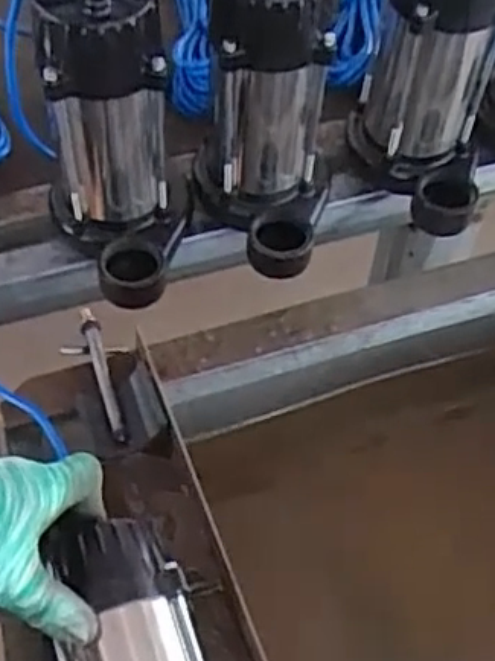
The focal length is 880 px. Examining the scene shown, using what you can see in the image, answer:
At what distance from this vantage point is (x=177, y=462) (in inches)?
25.83

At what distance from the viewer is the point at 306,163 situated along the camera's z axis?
0.78 m

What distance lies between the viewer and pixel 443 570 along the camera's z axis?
30.03 inches

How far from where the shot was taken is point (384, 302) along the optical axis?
76.3 cm

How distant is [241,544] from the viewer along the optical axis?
0.78 m

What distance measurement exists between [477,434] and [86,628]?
45.5cm

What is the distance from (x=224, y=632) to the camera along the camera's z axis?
0.60 metres

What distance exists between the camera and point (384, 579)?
2.512ft

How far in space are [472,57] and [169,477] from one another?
1.393ft

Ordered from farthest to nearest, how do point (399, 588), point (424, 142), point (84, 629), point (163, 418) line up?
point (424, 142)
point (399, 588)
point (163, 418)
point (84, 629)

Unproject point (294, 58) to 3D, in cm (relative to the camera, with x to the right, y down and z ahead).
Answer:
(3.5, -20.3, 66.9)

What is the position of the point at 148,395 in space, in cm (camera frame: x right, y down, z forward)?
(-7.7, 5.1, 67.8)

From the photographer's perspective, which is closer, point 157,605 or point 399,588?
point 157,605

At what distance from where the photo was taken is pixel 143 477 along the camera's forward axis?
65.8cm

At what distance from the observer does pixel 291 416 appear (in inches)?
32.34

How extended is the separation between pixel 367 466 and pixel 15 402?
32.9 centimetres

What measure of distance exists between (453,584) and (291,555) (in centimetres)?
14.3

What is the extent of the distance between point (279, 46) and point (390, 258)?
40.2cm

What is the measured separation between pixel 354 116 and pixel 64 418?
426 millimetres

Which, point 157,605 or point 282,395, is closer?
point 157,605

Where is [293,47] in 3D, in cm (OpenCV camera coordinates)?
(3.4, -20.9, 66.1)

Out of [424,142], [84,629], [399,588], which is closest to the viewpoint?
[84,629]

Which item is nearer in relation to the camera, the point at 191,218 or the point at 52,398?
the point at 52,398
